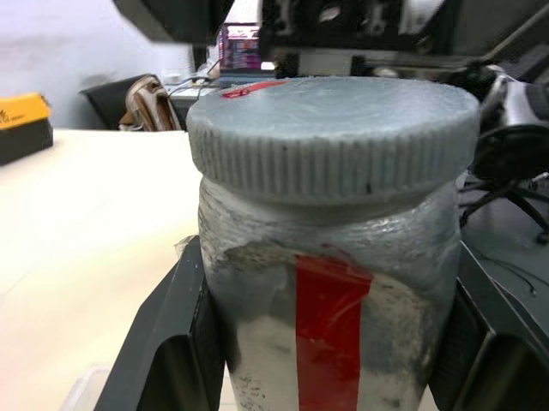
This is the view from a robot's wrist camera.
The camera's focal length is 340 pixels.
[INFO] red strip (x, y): [330, 325]
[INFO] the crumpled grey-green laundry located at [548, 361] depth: Not found.
